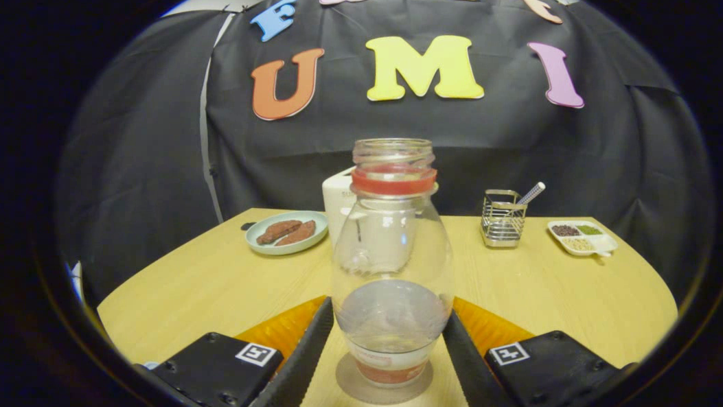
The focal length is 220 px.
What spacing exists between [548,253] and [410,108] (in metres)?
0.538

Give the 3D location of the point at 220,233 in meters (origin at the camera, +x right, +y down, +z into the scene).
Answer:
(-0.444, 0.100, 0.601)

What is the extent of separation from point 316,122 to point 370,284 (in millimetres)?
701

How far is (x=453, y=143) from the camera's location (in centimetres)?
55.6

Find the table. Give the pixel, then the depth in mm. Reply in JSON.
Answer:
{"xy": [556, 294], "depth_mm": 203}

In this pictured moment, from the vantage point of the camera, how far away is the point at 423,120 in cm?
57.0

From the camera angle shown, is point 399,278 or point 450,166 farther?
point 450,166

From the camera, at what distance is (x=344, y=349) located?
8.10 inches

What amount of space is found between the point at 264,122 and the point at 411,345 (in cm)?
88.9

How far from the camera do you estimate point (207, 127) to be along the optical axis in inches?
33.12

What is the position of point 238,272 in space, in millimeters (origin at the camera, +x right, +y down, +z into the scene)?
(-253, 155, 388)

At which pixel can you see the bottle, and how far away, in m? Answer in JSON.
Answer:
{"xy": [391, 261], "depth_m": 0.091}

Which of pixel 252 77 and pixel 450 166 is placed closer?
pixel 450 166

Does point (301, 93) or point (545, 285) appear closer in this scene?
point (545, 285)

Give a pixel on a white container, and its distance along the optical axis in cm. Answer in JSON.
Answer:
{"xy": [340, 199], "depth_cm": 30.6}

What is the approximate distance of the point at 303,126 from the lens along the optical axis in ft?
2.305

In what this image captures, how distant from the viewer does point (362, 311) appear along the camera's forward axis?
0.095m

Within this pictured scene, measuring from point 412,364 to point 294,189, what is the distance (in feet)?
2.421

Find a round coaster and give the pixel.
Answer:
[384, 386]

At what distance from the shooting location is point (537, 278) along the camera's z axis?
249mm

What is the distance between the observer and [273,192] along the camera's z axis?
81.1cm
